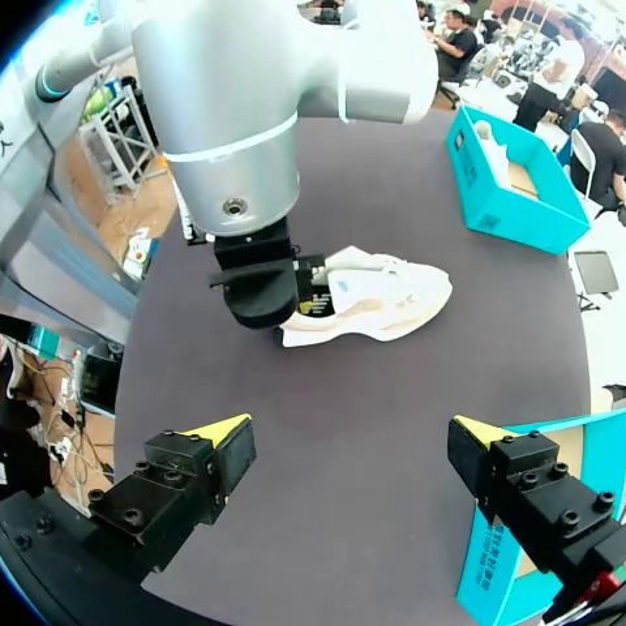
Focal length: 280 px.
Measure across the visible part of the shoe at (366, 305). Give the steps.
Actual span ≈ 12.5 cm
Edge pixels: (363, 251), (368, 336)
Span in the image = √((368 - 363)² + (336 - 251)²) = 85 px
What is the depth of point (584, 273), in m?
1.12
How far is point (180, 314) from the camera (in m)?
0.41
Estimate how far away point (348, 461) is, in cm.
37.0
